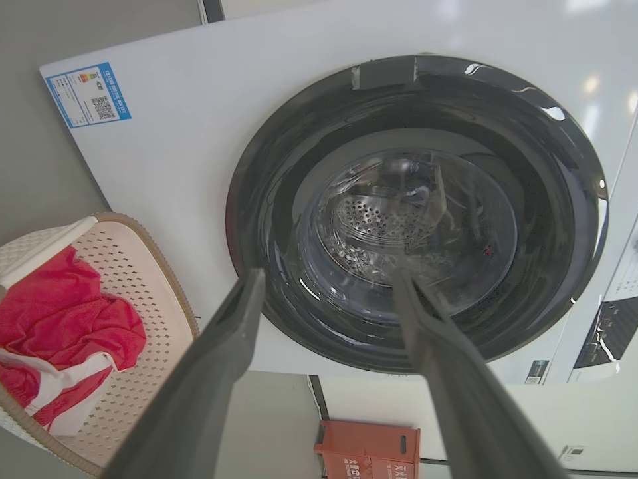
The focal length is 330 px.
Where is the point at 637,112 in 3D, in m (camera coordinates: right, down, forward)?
(0.343, -0.136, 0.319)

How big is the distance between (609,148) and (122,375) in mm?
698

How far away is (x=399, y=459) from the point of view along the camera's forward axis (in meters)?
1.422

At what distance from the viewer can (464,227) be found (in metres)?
0.454

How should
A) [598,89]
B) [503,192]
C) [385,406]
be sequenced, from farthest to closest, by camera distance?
[385,406]
[503,192]
[598,89]

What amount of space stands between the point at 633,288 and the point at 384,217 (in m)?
0.375

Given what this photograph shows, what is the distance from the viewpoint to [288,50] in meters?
0.346

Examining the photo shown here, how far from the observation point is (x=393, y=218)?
483 mm

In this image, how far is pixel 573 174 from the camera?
1.123ft

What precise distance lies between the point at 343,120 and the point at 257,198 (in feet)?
0.494

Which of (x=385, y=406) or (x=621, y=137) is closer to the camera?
(x=621, y=137)

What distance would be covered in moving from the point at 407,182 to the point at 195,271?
0.354 m

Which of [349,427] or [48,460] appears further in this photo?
[349,427]

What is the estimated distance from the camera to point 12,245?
34.2 cm

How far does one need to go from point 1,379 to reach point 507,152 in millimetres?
571

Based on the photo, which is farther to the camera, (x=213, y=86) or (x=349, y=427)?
(x=349, y=427)

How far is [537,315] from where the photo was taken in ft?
1.434

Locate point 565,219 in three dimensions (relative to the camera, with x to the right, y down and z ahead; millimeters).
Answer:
(289, -24, 364)

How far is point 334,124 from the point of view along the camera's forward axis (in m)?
0.365

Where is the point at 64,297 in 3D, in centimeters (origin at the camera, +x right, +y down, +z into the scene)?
(-31.5, 7.2, 40.7)

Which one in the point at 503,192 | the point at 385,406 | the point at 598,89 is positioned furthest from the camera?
the point at 385,406

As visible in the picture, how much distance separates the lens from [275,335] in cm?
57.6

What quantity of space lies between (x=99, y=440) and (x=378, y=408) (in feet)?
4.130
